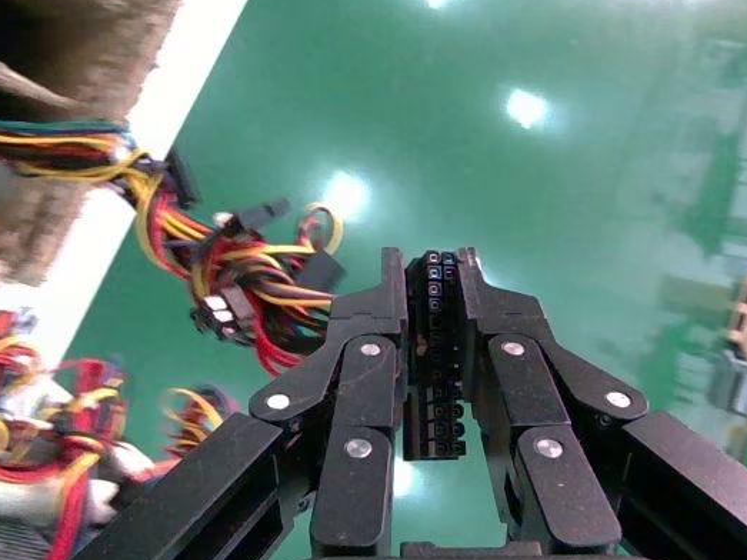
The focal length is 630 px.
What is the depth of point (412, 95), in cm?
172.2
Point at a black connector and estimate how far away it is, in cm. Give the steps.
Location: (434, 360)
Endpoints: (433, 459), (439, 251)
Size in pixels = √((439 − 433)² + (459 − 251)²) = 208 px
Physical size ≈ 4.8 cm
Depth = focal length × physical size ÷ size in pixels = 630 × 4.8 ÷ 208 = 14.5 cm
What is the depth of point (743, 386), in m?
4.099
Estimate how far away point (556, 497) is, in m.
0.078
